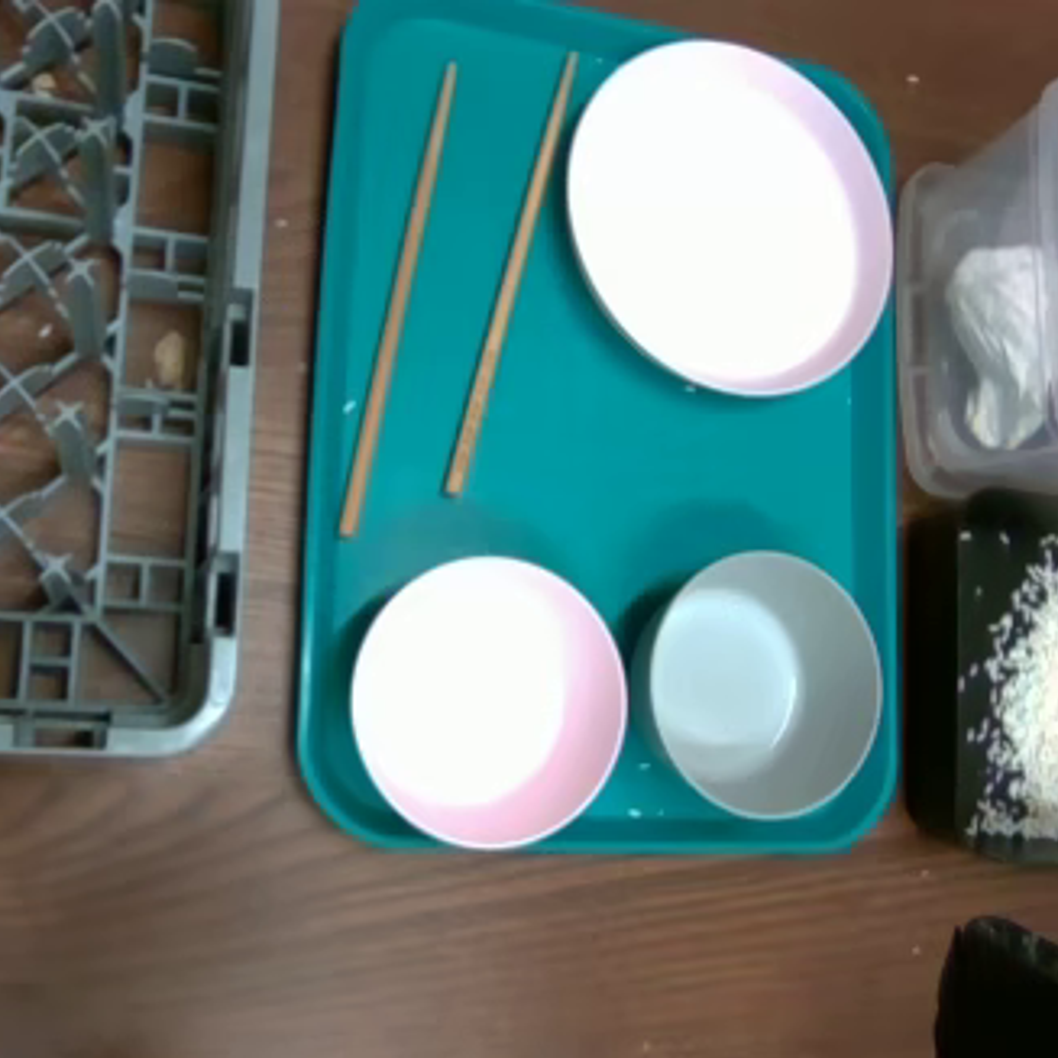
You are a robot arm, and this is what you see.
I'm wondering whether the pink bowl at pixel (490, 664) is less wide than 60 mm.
no
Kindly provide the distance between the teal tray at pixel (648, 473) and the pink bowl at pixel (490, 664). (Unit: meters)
about 0.134 m
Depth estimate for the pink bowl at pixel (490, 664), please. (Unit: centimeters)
about 46.4 cm
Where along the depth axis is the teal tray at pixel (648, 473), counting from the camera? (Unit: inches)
about 20.5 in
